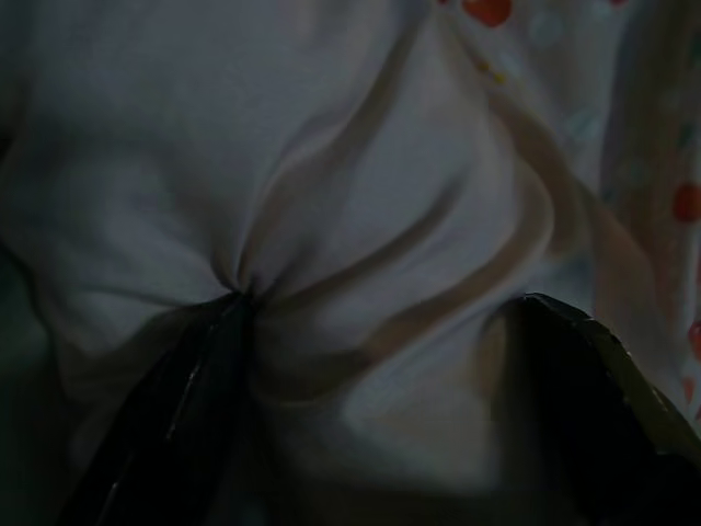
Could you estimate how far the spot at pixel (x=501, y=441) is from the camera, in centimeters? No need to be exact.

Somewhere near 9 cm.

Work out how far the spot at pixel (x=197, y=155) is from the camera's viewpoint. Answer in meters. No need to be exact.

0.08 m or so.

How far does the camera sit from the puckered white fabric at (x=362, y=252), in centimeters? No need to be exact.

Approximately 9 cm.

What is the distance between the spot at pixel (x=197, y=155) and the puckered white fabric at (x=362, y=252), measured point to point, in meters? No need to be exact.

Straight line: 0.04 m.

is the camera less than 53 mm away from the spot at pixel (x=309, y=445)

Nope

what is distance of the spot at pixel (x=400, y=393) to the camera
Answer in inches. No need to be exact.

Somewhere near 3 in.

